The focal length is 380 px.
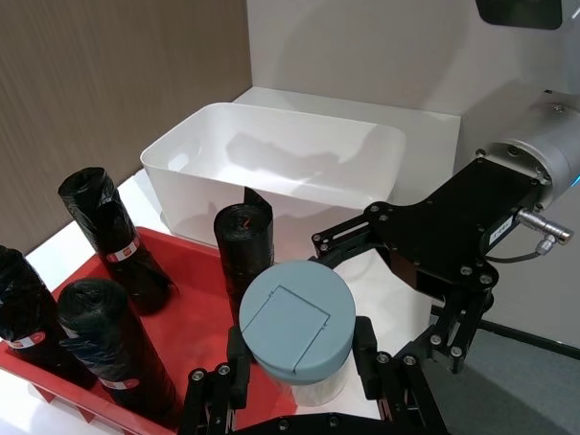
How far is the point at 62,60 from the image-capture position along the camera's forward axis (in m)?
0.468

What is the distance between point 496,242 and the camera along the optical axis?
0.226 metres

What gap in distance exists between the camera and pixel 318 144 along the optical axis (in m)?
0.554

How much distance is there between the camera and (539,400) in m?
0.996

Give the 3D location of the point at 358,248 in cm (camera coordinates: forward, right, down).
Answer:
(24.5, 4.4, 2.0)

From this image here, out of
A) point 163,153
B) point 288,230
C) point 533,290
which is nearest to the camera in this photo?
point 288,230

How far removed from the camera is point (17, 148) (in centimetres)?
44.3

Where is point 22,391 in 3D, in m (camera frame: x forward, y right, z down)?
(0.346, -0.248, 0.162)

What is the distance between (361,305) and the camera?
0.423 metres

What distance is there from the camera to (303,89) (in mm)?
874

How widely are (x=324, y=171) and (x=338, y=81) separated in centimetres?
34.5

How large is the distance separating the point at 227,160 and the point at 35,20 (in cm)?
29.9

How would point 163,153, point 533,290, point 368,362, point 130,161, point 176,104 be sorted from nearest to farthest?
point 368,362, point 163,153, point 130,161, point 176,104, point 533,290

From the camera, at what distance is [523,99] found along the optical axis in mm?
719

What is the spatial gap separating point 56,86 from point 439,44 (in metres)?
0.653

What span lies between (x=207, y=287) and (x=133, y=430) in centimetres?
18.0

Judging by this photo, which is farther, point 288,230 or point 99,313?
point 288,230

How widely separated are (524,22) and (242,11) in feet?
2.468

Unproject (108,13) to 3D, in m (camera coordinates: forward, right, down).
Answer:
(0.511, -0.250, -0.281)

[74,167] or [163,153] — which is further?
[74,167]

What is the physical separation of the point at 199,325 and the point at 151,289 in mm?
62

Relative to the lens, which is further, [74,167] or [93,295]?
[74,167]

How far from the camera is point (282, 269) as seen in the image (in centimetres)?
17.4
